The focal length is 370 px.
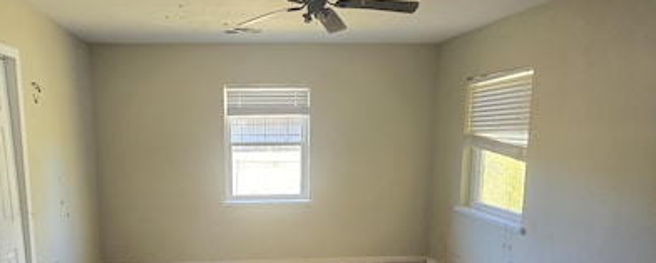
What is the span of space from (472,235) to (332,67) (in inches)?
78.0

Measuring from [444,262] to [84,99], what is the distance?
149 inches

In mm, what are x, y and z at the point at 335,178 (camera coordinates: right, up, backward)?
(29, -487, -3891)

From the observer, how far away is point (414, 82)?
402 centimetres

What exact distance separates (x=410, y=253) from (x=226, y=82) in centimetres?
262

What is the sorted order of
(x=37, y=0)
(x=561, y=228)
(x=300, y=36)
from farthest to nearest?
(x=300, y=36), (x=561, y=228), (x=37, y=0)

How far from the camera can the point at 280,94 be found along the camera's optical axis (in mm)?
3737

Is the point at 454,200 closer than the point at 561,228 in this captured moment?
No

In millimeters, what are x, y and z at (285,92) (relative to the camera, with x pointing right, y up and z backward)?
(-469, 383, -3749)

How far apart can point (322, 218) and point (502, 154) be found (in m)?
1.68

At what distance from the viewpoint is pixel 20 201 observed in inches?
76.9

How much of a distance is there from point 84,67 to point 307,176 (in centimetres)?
239

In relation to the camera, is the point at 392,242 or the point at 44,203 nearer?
the point at 44,203

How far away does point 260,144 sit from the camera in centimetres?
373

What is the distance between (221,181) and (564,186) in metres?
2.67

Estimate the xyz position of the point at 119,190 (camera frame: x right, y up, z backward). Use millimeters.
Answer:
(-2071, -581, -3295)

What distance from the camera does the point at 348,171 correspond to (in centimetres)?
392

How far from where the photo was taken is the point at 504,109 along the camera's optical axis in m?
3.29

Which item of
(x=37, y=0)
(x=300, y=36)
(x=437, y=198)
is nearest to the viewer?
(x=37, y=0)

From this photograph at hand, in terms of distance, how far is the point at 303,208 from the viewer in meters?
3.82

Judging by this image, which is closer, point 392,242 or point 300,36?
point 300,36

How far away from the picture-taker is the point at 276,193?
12.5 ft

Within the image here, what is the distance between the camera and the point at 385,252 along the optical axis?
4084 millimetres
